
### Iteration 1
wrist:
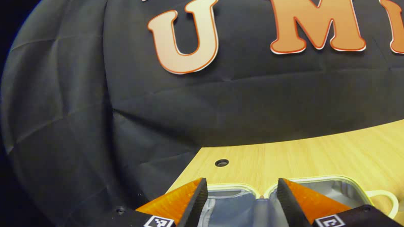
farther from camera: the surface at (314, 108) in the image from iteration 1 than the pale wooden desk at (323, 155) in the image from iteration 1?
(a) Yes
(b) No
a

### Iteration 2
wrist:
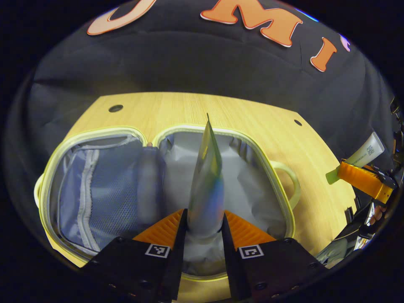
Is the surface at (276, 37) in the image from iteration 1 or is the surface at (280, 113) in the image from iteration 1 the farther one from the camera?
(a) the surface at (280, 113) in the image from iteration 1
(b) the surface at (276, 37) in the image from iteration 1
a

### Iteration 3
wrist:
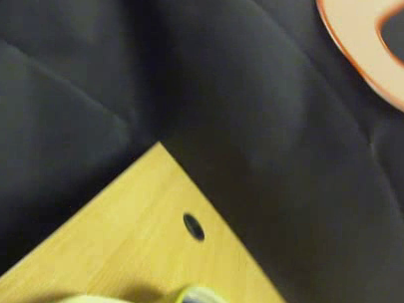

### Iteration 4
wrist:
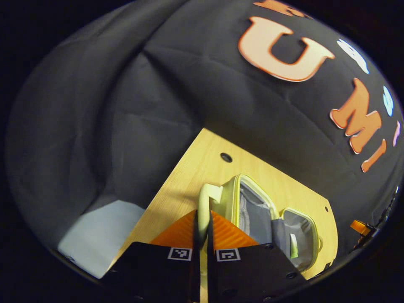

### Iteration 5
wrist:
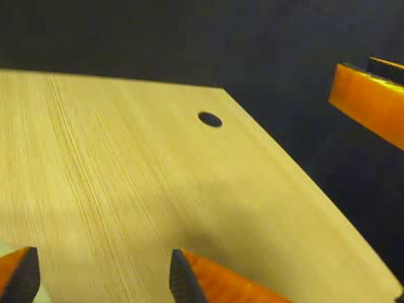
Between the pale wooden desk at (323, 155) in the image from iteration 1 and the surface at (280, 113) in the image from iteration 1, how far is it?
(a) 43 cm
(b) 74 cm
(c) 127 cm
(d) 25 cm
d
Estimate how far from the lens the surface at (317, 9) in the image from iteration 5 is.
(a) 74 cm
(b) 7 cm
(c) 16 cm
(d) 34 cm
a
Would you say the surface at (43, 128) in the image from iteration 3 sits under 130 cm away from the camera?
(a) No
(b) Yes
b
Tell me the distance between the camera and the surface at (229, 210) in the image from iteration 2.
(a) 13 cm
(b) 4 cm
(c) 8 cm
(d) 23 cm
d
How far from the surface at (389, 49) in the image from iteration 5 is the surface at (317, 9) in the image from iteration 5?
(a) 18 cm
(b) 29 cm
b
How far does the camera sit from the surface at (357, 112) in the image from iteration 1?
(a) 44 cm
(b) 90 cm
a
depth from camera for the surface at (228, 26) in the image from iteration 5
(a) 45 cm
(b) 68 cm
b
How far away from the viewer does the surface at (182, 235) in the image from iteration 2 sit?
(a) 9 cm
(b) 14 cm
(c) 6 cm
a
